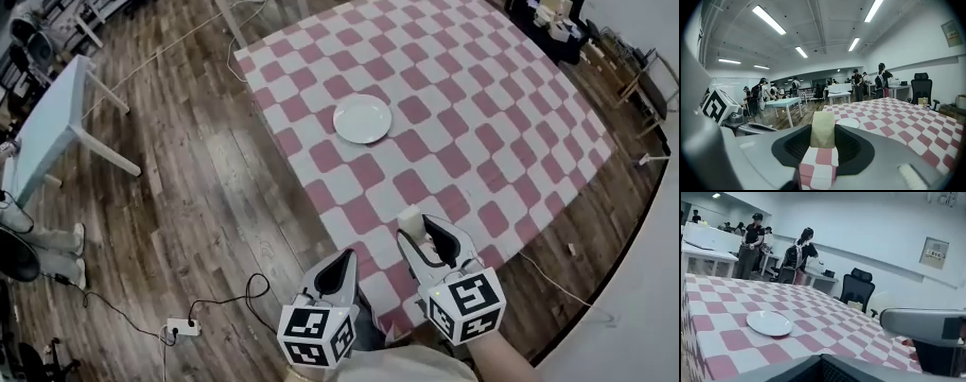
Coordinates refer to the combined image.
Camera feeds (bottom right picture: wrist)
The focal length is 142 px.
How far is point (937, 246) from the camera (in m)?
2.21
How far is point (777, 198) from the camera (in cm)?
463.3
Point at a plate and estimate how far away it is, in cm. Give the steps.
Pixel: (767, 324)
Opposite edges: (746, 318), (791, 329)
Apparent span = sqrt((791 - 746)^2 + (329 - 318)^2) = 46 px
Actual span: about 15.2 cm
Distance = focal length * actual span / apparent span = 142 * 15.2 / 46 = 46.9 cm
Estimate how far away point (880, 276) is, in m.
2.88
